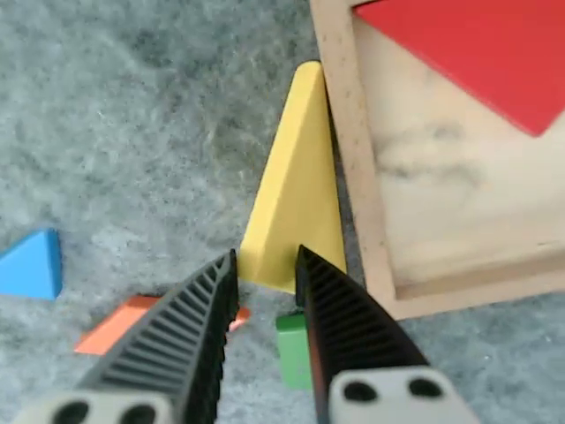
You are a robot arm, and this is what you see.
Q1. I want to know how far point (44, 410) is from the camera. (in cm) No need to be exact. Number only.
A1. 7

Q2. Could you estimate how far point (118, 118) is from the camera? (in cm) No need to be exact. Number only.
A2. 17

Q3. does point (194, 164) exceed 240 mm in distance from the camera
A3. Nope

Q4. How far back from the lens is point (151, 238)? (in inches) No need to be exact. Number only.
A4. 8

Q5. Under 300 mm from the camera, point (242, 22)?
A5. Yep

